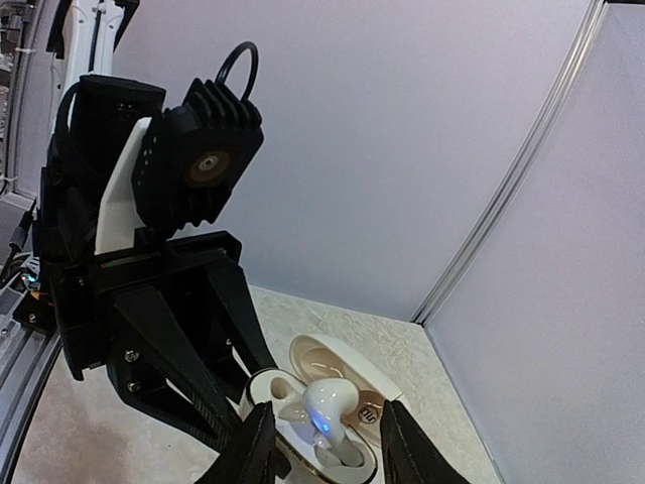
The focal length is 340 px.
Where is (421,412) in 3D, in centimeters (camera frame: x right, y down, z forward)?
(17.4, 30.7, 54.5)

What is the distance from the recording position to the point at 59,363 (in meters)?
0.325

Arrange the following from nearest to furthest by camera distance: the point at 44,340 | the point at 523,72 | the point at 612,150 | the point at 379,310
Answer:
the point at 44,340, the point at 612,150, the point at 523,72, the point at 379,310

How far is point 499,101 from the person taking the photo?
0.610 m

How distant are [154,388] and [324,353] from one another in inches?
3.36

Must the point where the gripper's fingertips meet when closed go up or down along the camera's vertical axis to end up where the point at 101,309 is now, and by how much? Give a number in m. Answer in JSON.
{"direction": "up", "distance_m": 0.025}

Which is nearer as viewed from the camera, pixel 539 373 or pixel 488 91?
pixel 539 373

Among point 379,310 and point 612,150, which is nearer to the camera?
point 612,150

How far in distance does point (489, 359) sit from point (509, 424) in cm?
14.4

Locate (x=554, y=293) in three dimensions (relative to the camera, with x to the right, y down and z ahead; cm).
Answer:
(42.1, 9.7, 52.6)

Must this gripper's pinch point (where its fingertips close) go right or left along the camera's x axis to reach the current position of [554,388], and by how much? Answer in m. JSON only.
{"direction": "right", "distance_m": 0.392}

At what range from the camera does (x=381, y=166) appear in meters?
0.646

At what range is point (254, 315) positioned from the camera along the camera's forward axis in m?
0.146

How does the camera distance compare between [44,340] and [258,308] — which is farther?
[258,308]

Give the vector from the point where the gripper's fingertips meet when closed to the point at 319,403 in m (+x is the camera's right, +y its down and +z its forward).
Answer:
(-0.002, -0.004, 0.002)

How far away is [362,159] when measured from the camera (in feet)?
2.074

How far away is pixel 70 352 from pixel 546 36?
0.883m

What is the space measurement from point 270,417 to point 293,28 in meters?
0.572

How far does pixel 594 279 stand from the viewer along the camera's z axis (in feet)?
1.501

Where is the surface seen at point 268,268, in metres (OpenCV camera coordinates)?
(-0.116, 0.059, 0.717)

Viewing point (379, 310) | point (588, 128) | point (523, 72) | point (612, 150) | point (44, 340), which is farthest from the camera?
point (379, 310)

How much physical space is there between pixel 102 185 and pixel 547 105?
821 millimetres

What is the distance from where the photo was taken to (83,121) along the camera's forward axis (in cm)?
15.4

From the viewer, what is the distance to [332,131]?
596 millimetres

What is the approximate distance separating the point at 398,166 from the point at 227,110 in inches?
23.09

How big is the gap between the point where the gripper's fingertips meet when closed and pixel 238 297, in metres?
0.072

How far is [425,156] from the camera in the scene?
649 mm
